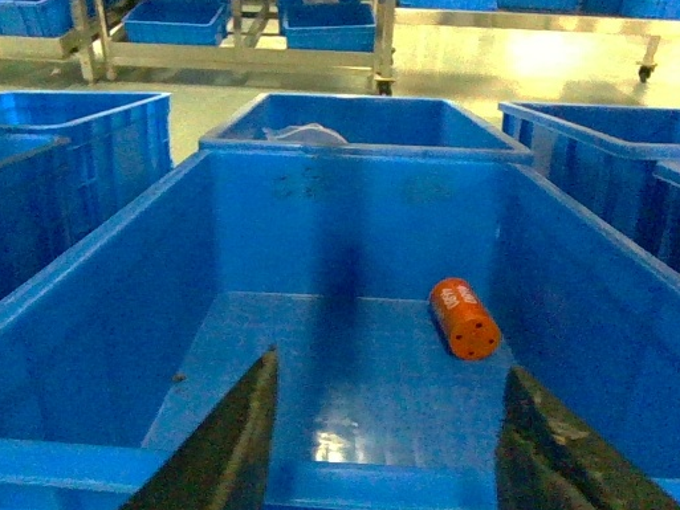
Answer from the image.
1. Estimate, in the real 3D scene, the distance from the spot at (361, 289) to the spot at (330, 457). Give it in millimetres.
approx. 224 millimetres
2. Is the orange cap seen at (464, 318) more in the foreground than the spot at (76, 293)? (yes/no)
no
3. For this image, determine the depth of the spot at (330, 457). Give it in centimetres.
approx. 37.6 centimetres
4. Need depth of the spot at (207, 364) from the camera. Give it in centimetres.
approx. 45.4 centimetres
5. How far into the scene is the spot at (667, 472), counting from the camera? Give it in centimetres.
approx. 26.5 centimetres
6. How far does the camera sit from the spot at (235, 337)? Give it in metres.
approx. 0.495 metres
